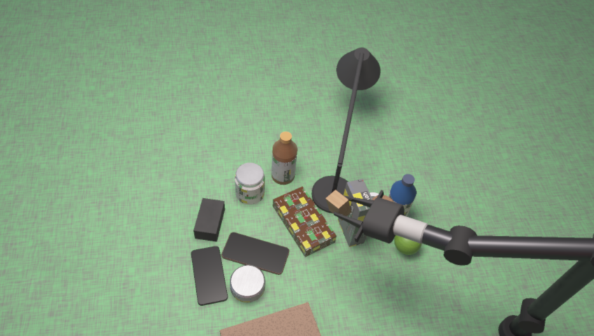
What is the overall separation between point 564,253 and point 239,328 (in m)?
0.69

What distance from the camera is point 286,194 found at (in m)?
1.42

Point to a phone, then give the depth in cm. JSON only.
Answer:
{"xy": [256, 253], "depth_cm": 134.4}

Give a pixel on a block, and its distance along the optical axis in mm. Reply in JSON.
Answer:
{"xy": [338, 204], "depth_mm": 1127}

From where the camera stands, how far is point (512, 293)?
4.368ft

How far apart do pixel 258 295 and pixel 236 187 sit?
0.966 ft

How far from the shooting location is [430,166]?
5.093 ft

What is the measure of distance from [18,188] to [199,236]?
1.688 ft

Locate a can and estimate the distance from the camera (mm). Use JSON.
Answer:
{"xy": [247, 283], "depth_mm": 1265}

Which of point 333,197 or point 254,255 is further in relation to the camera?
point 254,255

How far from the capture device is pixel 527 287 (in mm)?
1344

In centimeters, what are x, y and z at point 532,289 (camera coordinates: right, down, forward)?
(59.1, 30.5, 134.1)

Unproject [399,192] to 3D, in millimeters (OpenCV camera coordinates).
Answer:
(255, 60, 1328)

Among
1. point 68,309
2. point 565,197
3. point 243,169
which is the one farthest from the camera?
point 565,197

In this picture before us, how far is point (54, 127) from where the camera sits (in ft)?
5.09

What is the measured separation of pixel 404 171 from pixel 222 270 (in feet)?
1.95

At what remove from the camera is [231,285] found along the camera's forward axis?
1.26m

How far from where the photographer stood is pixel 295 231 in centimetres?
135.6

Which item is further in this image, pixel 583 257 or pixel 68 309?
pixel 68 309

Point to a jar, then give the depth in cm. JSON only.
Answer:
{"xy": [249, 183], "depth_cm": 136.2}

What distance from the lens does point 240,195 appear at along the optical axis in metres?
1.41
